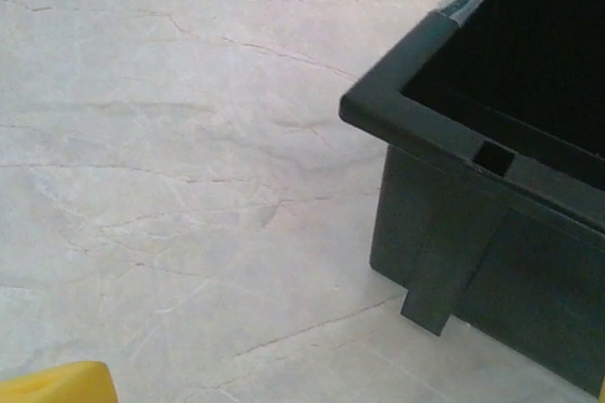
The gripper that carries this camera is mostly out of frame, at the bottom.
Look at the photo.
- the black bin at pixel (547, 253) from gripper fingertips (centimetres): 5
